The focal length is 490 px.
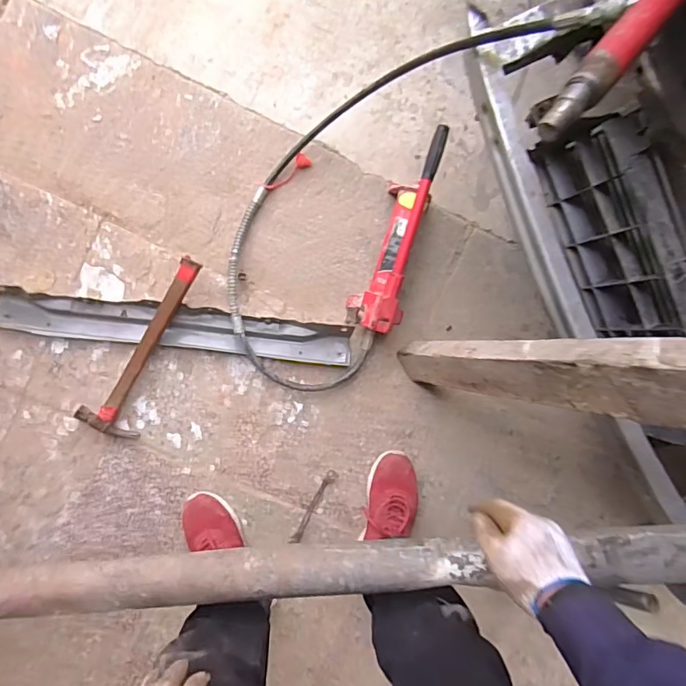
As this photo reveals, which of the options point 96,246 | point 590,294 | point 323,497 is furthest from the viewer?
point 323,497

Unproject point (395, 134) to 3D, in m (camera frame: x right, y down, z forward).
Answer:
(0.110, -0.439, 1.033)

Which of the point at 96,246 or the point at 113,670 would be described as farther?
the point at 113,670

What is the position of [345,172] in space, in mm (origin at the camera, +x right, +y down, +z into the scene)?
(4, -346, 990)

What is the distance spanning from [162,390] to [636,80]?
918 millimetres

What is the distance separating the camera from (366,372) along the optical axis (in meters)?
1.037

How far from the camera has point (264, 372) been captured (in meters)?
0.979

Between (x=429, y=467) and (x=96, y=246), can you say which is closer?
(x=96, y=246)

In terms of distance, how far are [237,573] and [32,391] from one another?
0.570m

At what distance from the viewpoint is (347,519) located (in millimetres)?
1055

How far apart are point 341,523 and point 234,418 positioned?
12.73 inches

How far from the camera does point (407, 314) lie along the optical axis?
1.041 m

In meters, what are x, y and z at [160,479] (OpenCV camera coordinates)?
(-0.377, 0.281, 1.004)

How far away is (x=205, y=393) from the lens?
999 mm

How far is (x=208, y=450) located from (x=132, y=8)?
89.2cm

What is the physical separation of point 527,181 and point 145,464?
87.5cm

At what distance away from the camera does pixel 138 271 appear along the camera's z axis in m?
0.962

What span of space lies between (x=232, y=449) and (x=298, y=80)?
2.542 feet

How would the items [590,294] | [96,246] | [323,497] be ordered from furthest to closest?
[323,497] > [96,246] > [590,294]

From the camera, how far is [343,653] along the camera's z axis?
3.604ft

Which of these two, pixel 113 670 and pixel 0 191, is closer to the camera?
pixel 0 191

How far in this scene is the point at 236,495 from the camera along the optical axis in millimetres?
1030

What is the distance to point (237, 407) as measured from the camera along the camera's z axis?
39.76 inches
